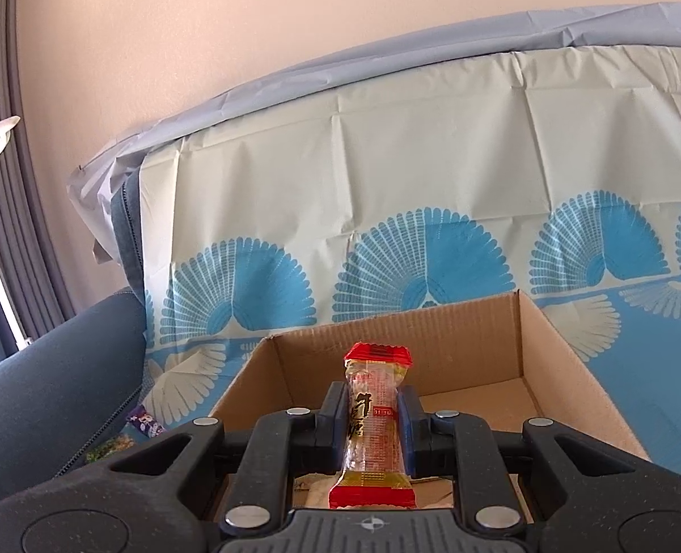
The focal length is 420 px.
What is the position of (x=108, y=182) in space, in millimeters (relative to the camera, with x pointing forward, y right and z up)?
(774, -484, 197)

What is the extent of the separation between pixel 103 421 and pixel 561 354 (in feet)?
1.957

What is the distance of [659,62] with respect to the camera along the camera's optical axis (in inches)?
22.42

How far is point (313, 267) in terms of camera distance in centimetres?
64.7

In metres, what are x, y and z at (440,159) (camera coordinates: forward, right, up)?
(0.640, 0.156, 0.186)

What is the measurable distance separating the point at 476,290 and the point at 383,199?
200 millimetres

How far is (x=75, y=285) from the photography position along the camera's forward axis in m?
1.046

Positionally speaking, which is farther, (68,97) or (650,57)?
(68,97)

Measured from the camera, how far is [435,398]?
1.439 feet

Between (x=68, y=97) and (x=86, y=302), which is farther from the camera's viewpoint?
(x=86, y=302)

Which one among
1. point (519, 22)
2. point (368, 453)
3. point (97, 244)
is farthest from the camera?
point (97, 244)

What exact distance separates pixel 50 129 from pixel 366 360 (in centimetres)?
122.6

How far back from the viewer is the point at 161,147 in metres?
0.760

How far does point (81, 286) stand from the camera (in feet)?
3.428

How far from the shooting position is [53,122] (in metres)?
0.921

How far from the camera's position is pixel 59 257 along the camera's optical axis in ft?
3.373

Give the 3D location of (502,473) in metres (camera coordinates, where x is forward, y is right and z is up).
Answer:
(0.066, 0.029, -0.035)

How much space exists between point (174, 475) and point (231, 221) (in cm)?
64.9

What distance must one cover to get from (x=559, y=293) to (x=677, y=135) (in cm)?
40.4

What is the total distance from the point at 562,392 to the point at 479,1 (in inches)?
31.96

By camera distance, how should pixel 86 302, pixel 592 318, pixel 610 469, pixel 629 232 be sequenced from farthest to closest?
pixel 86 302, pixel 629 232, pixel 592 318, pixel 610 469

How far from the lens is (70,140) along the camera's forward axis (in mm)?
930
